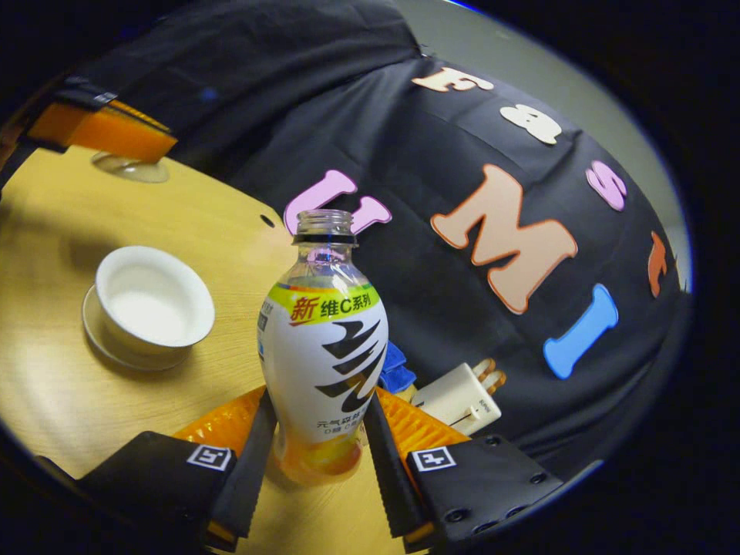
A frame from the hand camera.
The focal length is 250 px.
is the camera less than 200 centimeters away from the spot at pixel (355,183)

yes

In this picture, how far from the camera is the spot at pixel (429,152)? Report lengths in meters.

0.711 meters

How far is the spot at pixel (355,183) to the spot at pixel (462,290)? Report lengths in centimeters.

50.4 centimeters

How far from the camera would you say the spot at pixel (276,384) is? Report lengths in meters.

0.089 meters

